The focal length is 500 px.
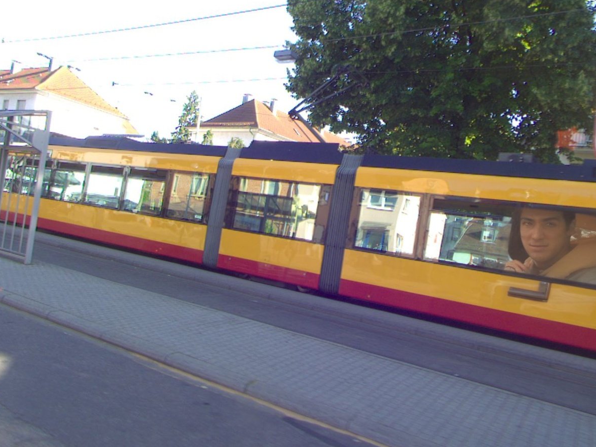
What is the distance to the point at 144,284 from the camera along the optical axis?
9.57m

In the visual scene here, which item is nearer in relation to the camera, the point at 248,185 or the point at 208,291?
the point at 208,291

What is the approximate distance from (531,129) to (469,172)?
5.63 m

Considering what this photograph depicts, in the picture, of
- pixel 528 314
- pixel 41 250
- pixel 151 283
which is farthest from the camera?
pixel 41 250

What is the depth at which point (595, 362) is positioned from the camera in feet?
26.1

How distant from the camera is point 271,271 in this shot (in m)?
11.6

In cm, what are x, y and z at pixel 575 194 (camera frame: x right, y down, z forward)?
(480, -49, 863)

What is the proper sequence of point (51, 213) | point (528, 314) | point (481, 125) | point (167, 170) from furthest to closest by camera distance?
point (51, 213) → point (481, 125) → point (167, 170) → point (528, 314)

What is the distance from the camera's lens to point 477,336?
8686 mm

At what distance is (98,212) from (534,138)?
1315cm

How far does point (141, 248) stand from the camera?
13873 mm

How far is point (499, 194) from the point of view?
9.25 metres

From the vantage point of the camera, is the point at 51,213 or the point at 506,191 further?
the point at 51,213

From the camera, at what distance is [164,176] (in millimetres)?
16892

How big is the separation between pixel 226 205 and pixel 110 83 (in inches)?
304

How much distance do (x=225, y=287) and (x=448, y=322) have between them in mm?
4952

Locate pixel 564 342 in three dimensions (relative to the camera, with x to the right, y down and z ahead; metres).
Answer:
(4.51, 1.94, 8.49)

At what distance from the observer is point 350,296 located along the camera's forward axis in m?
10.5

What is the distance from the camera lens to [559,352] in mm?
8439

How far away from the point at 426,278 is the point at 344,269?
177 centimetres

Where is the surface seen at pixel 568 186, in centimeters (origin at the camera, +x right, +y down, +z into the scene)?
(471, -63, 870)

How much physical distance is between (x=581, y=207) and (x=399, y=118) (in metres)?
7.69

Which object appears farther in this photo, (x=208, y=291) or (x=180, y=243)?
(x=180, y=243)
